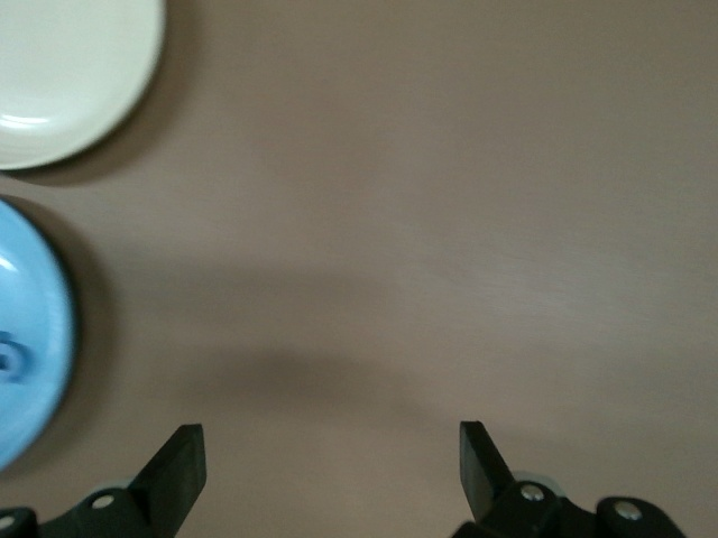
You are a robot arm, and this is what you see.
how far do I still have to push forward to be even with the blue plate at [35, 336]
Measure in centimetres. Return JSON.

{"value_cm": 12.3}

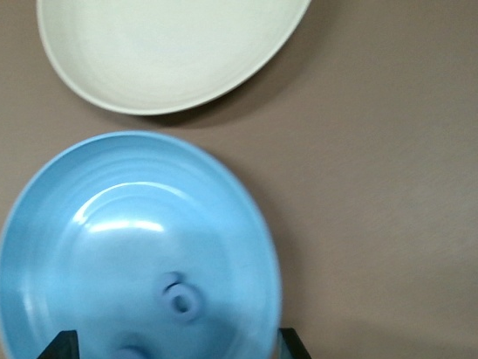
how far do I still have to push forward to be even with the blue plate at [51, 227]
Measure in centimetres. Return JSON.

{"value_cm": 8.1}

